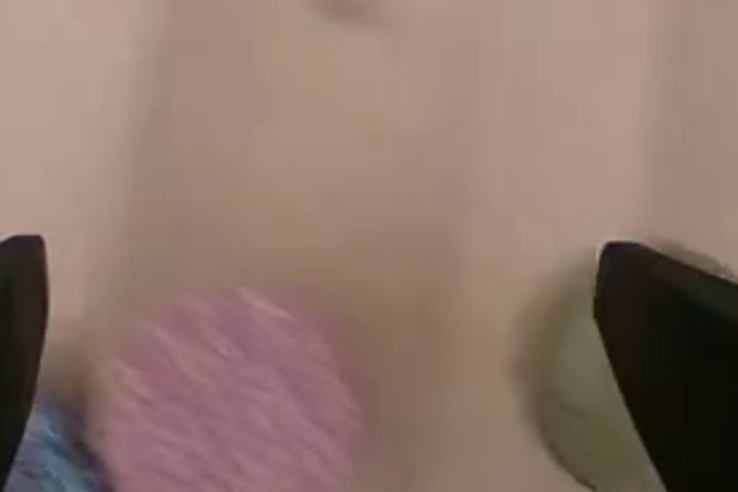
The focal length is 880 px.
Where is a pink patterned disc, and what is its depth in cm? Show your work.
Pixel: (228, 415)
Opposite edges: (110, 366), (350, 471)
Span in pixels = √((350 - 110)² + (471 - 366)²) = 262 px
Actual span ≈ 6.0 cm
Distance = focal length · actual span / span in pixels = 880 · 6.0 / 262 = 20.2 cm
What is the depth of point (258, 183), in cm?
24.2
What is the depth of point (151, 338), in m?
0.20
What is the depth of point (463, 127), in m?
0.24
